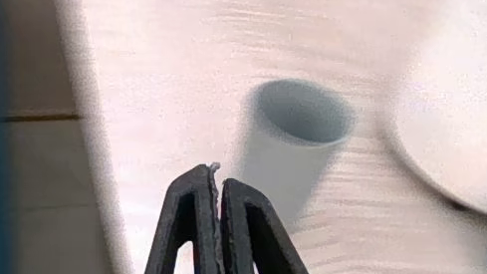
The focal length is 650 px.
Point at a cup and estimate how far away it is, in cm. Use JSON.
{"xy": [299, 123], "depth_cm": 53.5}
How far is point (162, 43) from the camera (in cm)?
73.6
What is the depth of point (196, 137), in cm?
62.8
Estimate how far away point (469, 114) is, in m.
0.556
